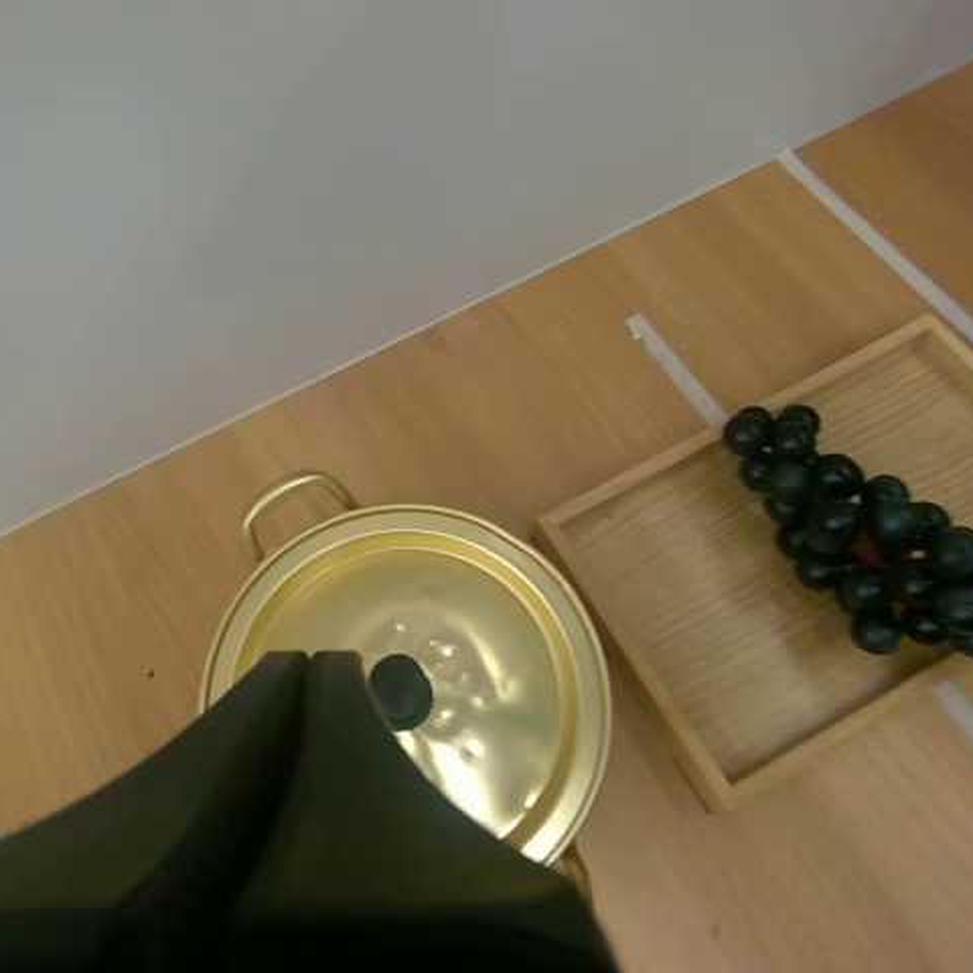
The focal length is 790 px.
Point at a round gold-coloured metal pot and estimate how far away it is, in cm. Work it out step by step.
Position in the image: (432, 586)
Endpoints: (254, 573), (609, 736)
Size in pixels = √((609 − 254)² + (736 − 573)²) = 391 px
True size ≈ 16.6 cm
Distance = focal length × true size / size in pixels = 790 × 16.6 / 391 = 33.5 cm
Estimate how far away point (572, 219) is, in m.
0.48
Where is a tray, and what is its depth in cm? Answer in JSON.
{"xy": [742, 659], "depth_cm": 38.8}
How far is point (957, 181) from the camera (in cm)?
50.9
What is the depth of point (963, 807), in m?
0.36
